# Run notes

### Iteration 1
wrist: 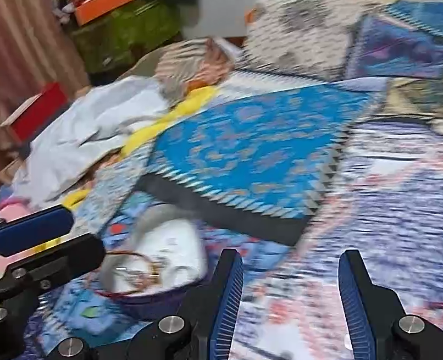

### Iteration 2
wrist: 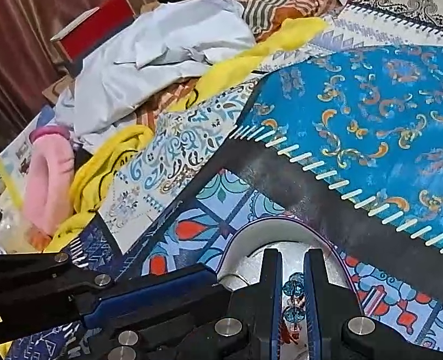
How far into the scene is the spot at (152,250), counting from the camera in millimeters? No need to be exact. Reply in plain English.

The scene depth at the spot at (152,250) is 219 mm.

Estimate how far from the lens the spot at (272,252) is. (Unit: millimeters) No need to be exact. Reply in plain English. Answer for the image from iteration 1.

Looking through the camera, the spot at (272,252) is about 268 mm away.

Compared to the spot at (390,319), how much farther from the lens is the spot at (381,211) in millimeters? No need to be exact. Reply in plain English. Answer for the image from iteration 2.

From the camera, the spot at (381,211) is more distant than the spot at (390,319) by 41 mm.

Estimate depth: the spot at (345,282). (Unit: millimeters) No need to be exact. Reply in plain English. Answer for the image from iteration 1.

The photo places the spot at (345,282) at a depth of 109 mm.

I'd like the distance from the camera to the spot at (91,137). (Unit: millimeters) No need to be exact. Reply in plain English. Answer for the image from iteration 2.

The camera sees the spot at (91,137) at a depth of 612 mm.

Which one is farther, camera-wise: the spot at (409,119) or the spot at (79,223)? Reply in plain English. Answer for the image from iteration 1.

Of the two, the spot at (409,119) and the spot at (79,223), the farther is the spot at (79,223).

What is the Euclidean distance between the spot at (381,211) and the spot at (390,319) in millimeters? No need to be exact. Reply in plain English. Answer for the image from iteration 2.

The 3D distance between the spot at (381,211) and the spot at (390,319) comes to 68 mm.

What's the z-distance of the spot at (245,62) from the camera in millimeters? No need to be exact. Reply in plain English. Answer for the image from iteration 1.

Seen from the camera, the spot at (245,62) lies at a depth of 655 mm.

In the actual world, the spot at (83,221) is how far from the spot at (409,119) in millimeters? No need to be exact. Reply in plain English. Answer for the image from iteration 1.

The Euclidean distance from the spot at (83,221) to the spot at (409,119) measures 420 mm.

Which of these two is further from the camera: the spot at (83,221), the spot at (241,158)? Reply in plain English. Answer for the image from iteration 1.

Ranking the spot at (83,221) and the spot at (241,158) by depth, the farther comes out as the spot at (83,221).

